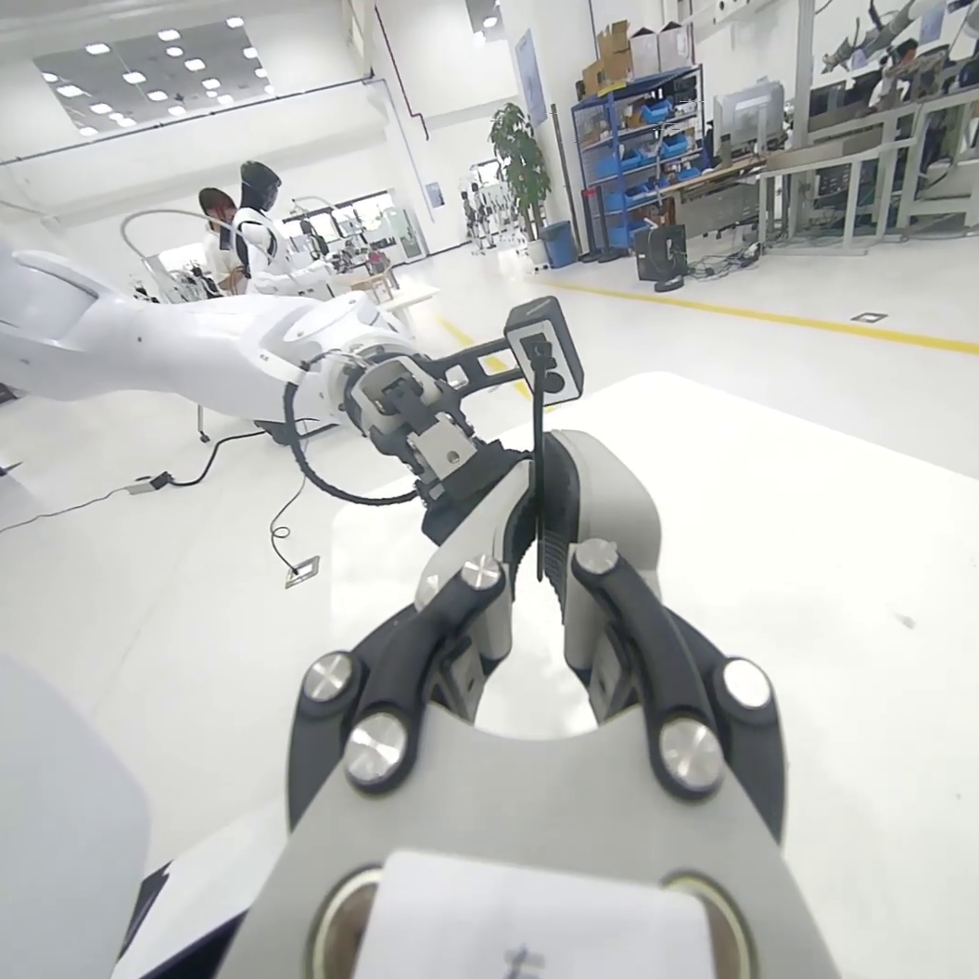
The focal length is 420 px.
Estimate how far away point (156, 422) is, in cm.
389.2
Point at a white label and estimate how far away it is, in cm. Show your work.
Position in the image: (446, 916)
Edge pixels: (371, 915), (705, 915)
Size in pixels = 705 − 371 = 334 px
Real size ≈ 3.5 cm
Depth = focal length × real size ÷ size in pixels = 420 × 3.5 ÷ 334 = 4.4 cm
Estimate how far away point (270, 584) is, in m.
1.615
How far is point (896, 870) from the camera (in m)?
0.199
